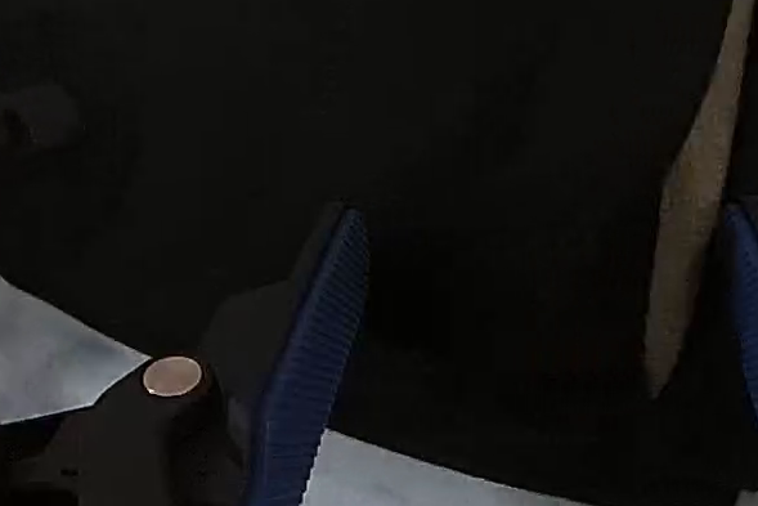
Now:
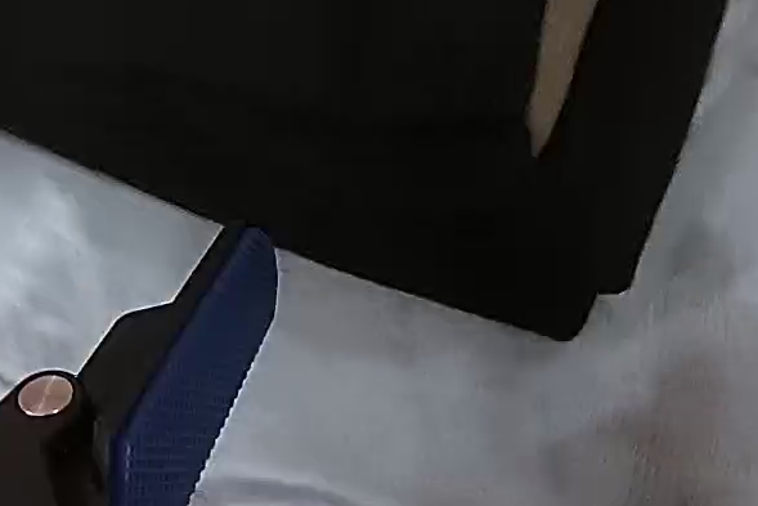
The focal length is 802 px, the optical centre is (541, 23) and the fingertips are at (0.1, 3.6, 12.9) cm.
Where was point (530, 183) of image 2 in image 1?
[659, 401]
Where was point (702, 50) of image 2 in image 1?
out of view
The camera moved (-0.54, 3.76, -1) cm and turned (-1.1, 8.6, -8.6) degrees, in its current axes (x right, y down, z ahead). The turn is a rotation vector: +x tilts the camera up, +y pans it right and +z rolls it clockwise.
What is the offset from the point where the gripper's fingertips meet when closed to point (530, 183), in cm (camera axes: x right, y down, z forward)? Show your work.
Same point in image 1: (659, 401)
Lens distortion: too large to triangulate
Depth ≈ 13.5 cm
Right of the camera = (x - centre x) × depth / focal length = (530 - 541) × 13.5 / 802 = -0.2 cm
Down from the camera = (y - centre y) × depth / focal length = (183 - 23) × 13.5 / 802 = 2.7 cm
From the fingertips = (right, down, depth) - fingertips = (-0.2, 2.7, 13.5) - (0.1, 3.6, 12.9) = (-0.3, -0.9, 0.6) cm
Would the fingertips close on that exact spot? maybe
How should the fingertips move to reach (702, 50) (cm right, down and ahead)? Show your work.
Same point in image 1: out of view, so can't triangulate
Depth ≈ 15.7 cm
Right of the camera = (x - centre x) × depth / focal length = (702 - 541) × 15.7 / 802 = 3.2 cm
Down from the camera = (y - centre y) × depth / focal length = (50 - 23) × 15.7 / 802 = 0.5 cm
From the fingertips = (right, down, depth) - fingertips = (3.2, 0.5, 15.7) - (0.1, 3.6, 12.9) = (3.1, -3.1, 2.8) cm
Would the fingertips close on that exact spot? no
